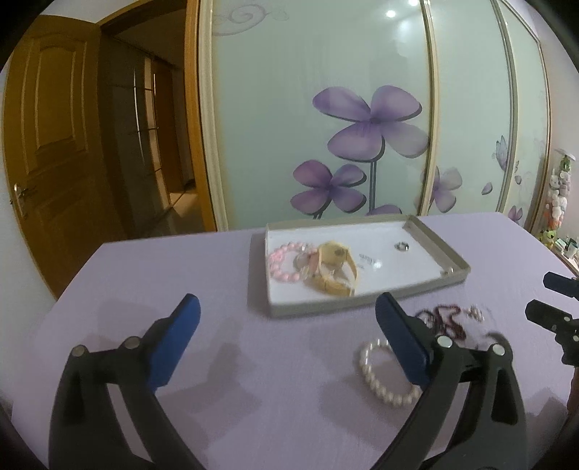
[request] Do you think the surface at (402, 153) or the surface at (178, 115) is closer to the camera?
[reply] The surface at (402, 153) is in front.
[request] How much deeper does the surface at (169, 78) sit in the image than the surface at (257, 163)? Roughly is fine.
[reply] 165 centimetres more distance.
[request] depth of the surface at (224, 283)
Roughly is fine.
[reply] 29 centimetres or so.
[request] Straight-line distance, the surface at (224, 283) to the surface at (257, 163)? Roughly is fine.
[reply] roughly 49 centimetres
[request] How far off is the surface at (402, 153) from the surface at (169, 78)? Roughly is fine.
[reply] About 341 centimetres apart.
[request] Estimate the camera's range to the surface at (247, 367). Roughly is fine.
[reply] I'd estimate 19 centimetres.
